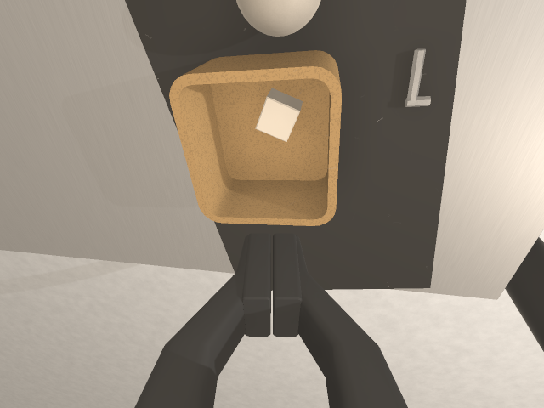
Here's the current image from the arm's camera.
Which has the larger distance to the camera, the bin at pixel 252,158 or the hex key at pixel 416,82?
The bin is deeper.
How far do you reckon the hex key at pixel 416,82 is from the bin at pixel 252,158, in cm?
I'd say 15.8 cm.
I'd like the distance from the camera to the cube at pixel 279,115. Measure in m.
The cube at pixel 279,115 sits about 0.237 m away.
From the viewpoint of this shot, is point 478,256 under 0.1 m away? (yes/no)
no
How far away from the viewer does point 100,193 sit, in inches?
Estimated at 14.2 in.
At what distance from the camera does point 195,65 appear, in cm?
I'd estimate 25.5 cm.
